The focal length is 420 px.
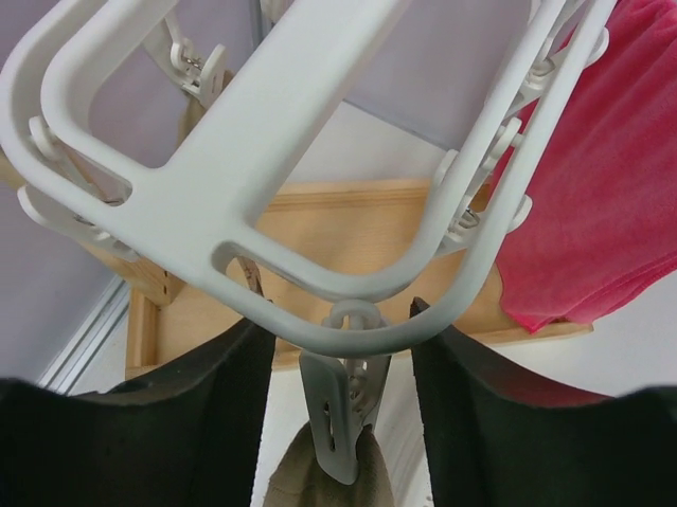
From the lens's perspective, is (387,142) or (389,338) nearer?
(389,338)

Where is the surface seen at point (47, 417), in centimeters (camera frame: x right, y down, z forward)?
(-2.9, 1.7, 4.2)

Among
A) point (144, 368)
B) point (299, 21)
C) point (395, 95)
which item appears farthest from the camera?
point (395, 95)

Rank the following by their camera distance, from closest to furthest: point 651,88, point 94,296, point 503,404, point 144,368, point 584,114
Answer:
1. point 503,404
2. point 651,88
3. point 584,114
4. point 144,368
5. point 94,296

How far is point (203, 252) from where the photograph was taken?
9.8 cm

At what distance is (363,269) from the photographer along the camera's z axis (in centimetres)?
57.3

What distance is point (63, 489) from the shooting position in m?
0.045

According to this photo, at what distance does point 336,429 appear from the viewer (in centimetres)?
11.7

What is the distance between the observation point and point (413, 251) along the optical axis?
0.096 metres

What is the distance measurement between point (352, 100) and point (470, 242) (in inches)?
25.05

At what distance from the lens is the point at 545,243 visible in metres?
0.449

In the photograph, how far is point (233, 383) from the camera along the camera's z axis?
3.73 inches

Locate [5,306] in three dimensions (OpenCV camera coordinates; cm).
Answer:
(-34.3, 5.5, 42.8)

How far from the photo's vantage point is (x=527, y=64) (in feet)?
0.335

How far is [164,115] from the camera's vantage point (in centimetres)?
53.8

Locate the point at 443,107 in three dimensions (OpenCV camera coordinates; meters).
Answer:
(0.158, -0.220, 0.620)

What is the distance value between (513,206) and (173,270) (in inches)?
3.17

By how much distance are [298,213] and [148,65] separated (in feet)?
0.835

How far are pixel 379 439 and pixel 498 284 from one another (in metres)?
0.267

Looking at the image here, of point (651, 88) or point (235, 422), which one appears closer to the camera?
point (235, 422)

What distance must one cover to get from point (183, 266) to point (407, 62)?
22.59 inches

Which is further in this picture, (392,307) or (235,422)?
(392,307)

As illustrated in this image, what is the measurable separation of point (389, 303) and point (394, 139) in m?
0.274
